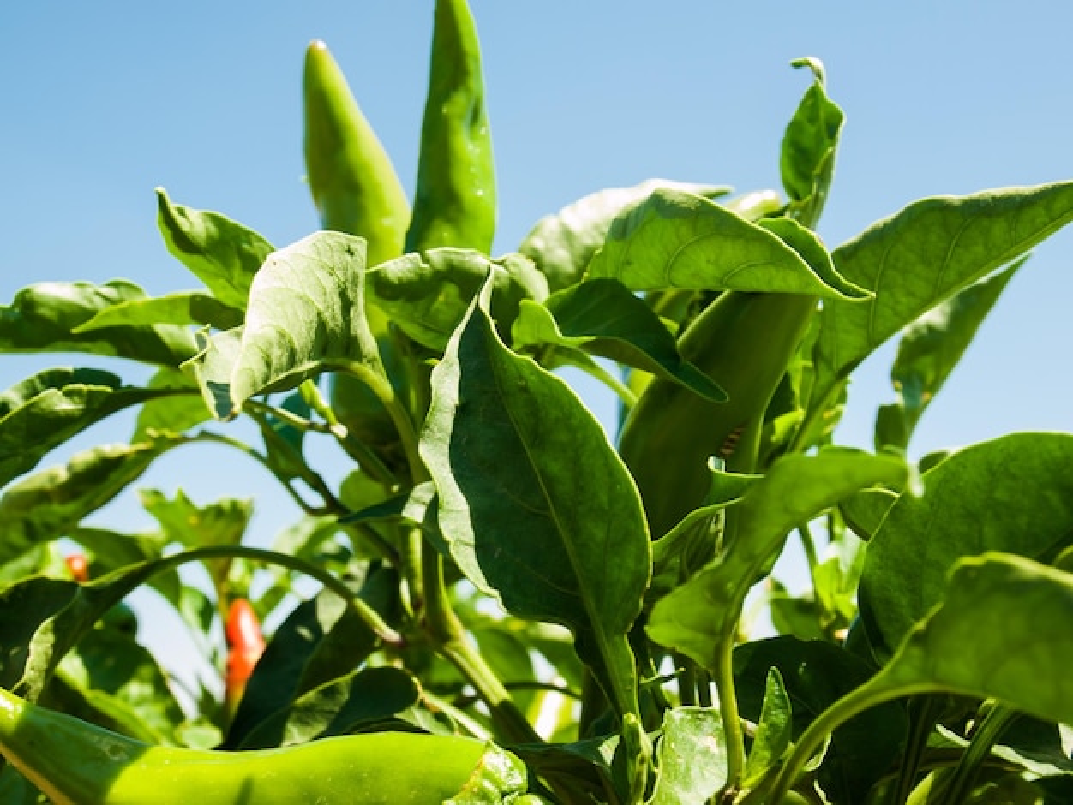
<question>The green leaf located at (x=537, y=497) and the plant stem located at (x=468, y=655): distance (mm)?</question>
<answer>Around 149 mm, point to point.</answer>
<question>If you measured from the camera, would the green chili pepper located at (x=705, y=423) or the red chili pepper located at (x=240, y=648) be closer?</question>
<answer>The green chili pepper, it seems.</answer>
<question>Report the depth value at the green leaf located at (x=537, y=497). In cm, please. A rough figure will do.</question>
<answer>The camera is 49 cm from the green leaf located at (x=537, y=497).</answer>
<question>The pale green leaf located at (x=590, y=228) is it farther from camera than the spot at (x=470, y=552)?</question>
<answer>yes</answer>
